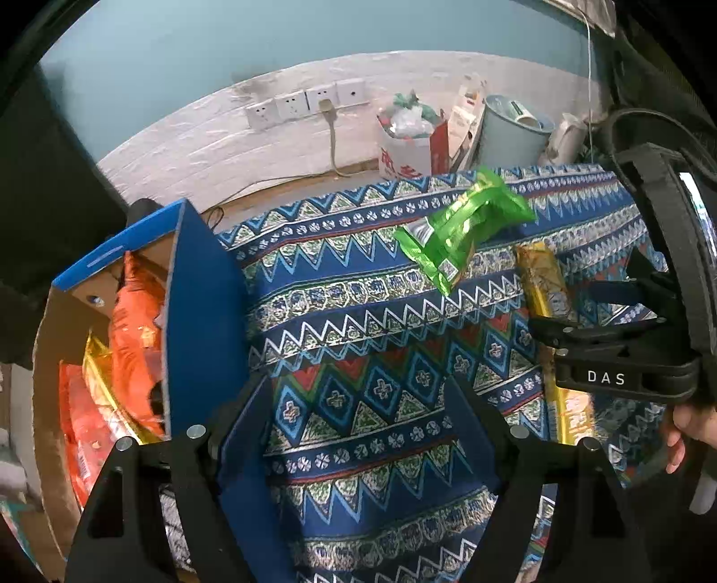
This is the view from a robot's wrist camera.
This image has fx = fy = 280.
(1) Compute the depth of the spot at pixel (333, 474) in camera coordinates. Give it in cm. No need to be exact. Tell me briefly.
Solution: From the viewpoint of this photo, the spot at pixel (333, 474) is 17cm away.
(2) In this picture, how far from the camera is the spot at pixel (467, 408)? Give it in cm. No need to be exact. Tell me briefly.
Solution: The camera is separated from the spot at pixel (467, 408) by 9cm.
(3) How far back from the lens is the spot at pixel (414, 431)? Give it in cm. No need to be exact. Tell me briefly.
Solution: The estimated depth of the spot at pixel (414, 431) from the camera is 19cm.
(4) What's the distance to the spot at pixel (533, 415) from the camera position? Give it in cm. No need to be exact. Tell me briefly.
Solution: The spot at pixel (533, 415) is at a depth of 19cm.
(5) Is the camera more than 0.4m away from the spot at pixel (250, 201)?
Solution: yes
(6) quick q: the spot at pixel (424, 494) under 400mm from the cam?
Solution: yes
